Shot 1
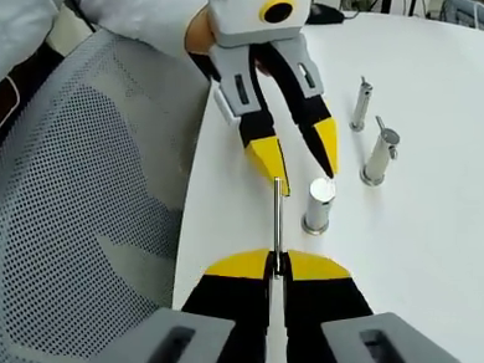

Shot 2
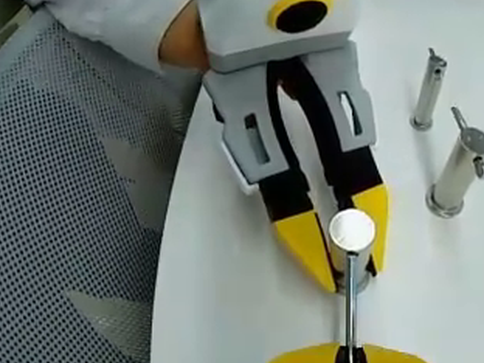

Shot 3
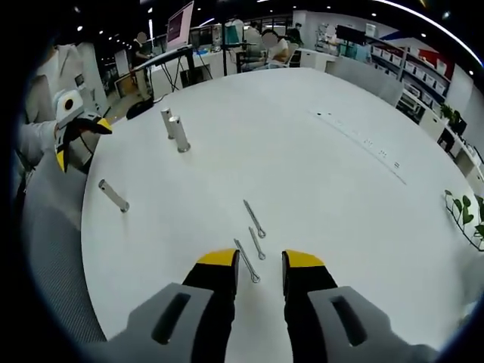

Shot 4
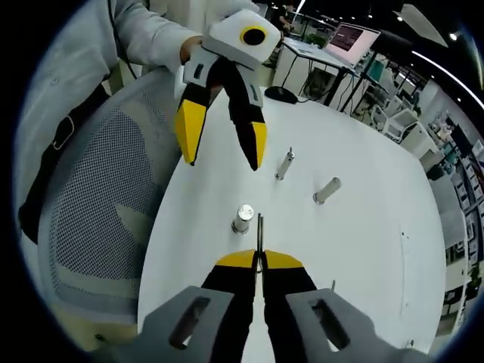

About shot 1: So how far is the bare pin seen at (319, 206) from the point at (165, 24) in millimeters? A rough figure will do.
I get 227 mm.

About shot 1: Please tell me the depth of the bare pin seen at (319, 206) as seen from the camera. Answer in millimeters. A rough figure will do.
Approximately 188 mm.

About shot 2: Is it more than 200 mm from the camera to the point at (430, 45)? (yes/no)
yes

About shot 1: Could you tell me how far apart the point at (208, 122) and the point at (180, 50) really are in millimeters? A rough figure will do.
102 mm

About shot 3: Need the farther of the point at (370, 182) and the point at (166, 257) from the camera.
It's the point at (370, 182).

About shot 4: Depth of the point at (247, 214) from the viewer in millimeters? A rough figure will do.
Depth: 192 mm.

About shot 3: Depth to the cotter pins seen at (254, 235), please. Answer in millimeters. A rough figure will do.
173 mm from the camera.

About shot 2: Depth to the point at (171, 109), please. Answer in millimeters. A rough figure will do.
Approximately 301 mm.

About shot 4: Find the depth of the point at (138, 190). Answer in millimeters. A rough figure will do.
227 mm from the camera.

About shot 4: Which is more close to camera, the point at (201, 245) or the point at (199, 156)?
Pretty sure it's the point at (201, 245).

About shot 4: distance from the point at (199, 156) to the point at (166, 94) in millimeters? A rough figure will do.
Close to 154 mm.

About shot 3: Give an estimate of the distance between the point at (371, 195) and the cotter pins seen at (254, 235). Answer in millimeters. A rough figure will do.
Best guess: 191 mm.

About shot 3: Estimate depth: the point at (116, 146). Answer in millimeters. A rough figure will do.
The point at (116, 146) sits about 305 mm away.

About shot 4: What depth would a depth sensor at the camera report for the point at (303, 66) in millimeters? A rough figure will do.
About 1408 mm.

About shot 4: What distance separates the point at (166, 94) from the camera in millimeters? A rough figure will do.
It's about 255 mm away.

